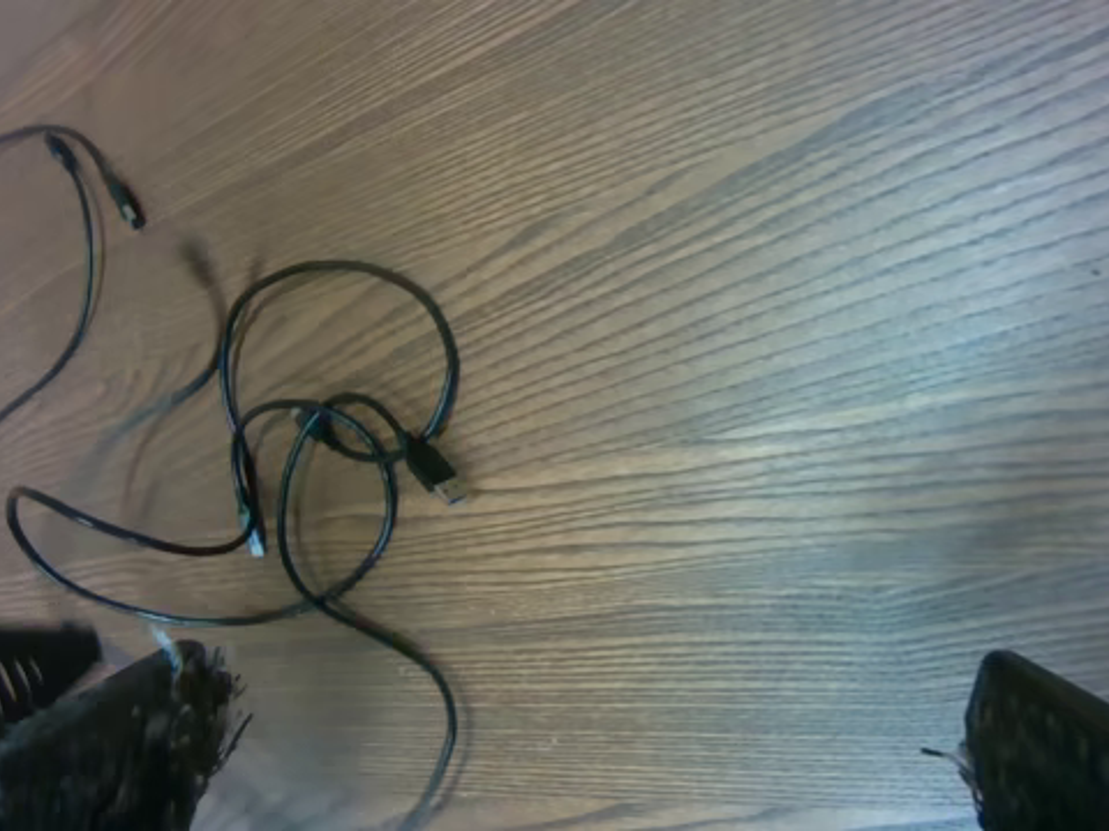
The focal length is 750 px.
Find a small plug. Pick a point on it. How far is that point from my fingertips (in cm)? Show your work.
Where the fingertips would meet: at (606, 687), depth ≈ 9.5 cm
Small plug: at (426, 462), depth ≈ 39.7 cm
Ahead = object depth - fingertip depth = 39.7 - 9.5 = 30.2 cm
Right of the fingertips ≈ -9.6 cm
Down from the fingertips ≈ -0.8 cm
Distance = √(ahead² + right² + down²) = √(30.2² + (-9.6)² + (-0.8)²) = 31.7 cm
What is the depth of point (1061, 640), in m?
0.278
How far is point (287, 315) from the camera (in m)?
0.446
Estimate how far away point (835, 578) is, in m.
0.314
